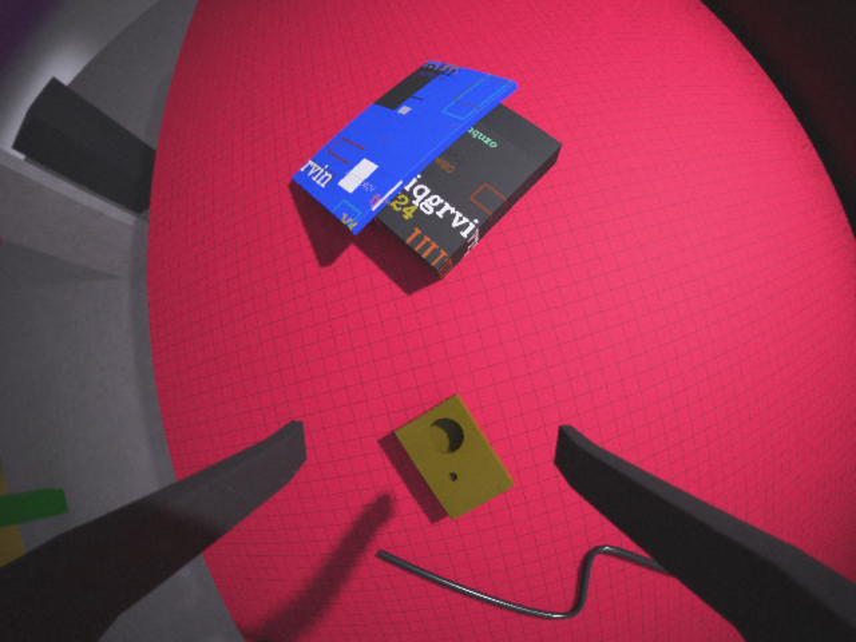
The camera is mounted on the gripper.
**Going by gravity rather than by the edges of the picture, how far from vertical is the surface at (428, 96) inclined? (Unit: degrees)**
73

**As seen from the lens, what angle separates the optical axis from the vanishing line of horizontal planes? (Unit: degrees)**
79

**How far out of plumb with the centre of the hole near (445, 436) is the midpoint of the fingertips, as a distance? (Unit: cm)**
1.1

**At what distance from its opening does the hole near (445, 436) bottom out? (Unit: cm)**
1.1

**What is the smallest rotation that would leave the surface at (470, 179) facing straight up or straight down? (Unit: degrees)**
0

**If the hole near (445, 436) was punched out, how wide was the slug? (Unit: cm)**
2.1

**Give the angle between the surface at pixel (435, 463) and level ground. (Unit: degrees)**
0

